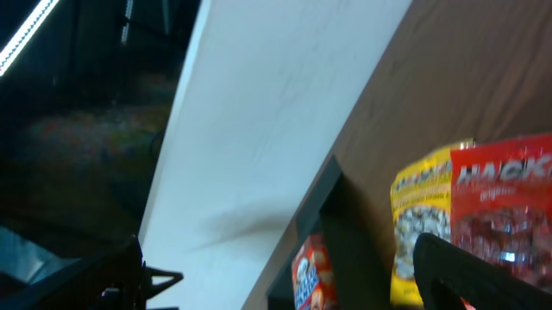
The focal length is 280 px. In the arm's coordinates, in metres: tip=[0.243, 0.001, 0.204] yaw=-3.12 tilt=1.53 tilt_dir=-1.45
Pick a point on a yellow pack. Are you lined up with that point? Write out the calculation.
Yellow pack: at (420, 188)
Spot straight below the gripper: right of the image
Gap right in the image ~ -0.044 m
Gap up in the image ~ 0.182 m
Image right, in the arm's axes = (cos(yaw), sin(yaw)) = (cos(-3.12), sin(-3.12)) = (-1.000, -0.022)
Image up, in the arm's axes = (-sin(yaw), cos(yaw)) = (0.022, -1.000)
Move = gap right * image right + gap up * image up = -0.044 * (-1.000, -0.022) + 0.182 * (0.022, -1.000) = (0.048, -0.181) m
Target = tip + move = (0.243, 0.001) + (0.048, -0.181) = (0.291, -0.180) m
Distance to move = sqrt(0.048**2 + (-0.181)**2) = 0.187 m
Lined up (within 0.02 m)? 0.187 >= 0.02, so no
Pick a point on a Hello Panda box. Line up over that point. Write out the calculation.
Hello Panda box: at (315, 293)
Spot straight below the gripper: right of the image
Gap right in the image ~ -0.180 m
Gap up in the image ~ 0.123 m
Image right, in the arm's axes = (cos(yaw), sin(yaw)) = (cos(-3.12), sin(-3.12)) = (-1.000, -0.022)
Image up, in the arm's axes = (-sin(yaw), cos(yaw)) = (0.022, -1.000)
Move = gap right * image right + gap up * image up = -0.180 * (-1.000, -0.022) + 0.123 * (0.022, -1.000) = (0.183, -0.119) m
Target = tip + move = (0.243, 0.001) + (0.183, -0.119) = (0.426, -0.118) m
Distance to move = sqrt(0.183**2 + (-0.119)**2) = 0.218 m
Lined up before the move (within 0.02 m)? 0.218 >= 0.02, so no
